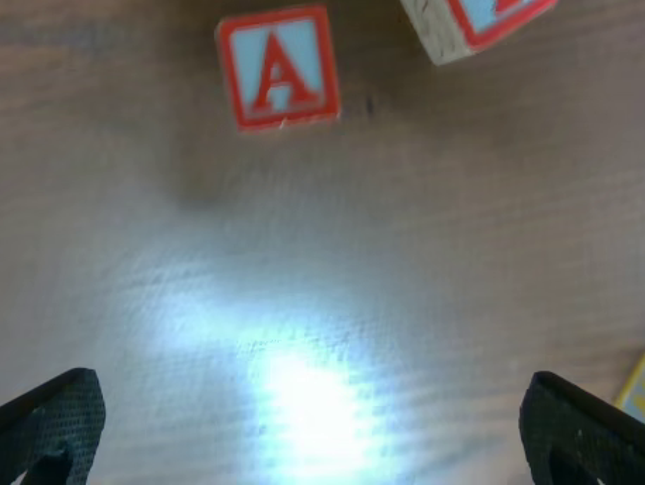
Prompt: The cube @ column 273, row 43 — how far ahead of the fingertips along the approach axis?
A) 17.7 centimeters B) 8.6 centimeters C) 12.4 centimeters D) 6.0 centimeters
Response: D) 6.0 centimeters

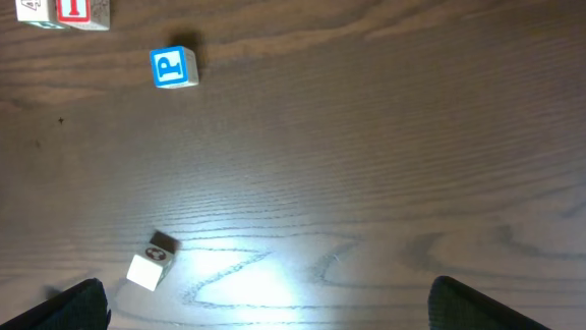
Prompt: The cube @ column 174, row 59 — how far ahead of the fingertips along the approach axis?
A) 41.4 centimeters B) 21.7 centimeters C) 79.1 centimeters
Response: B) 21.7 centimeters

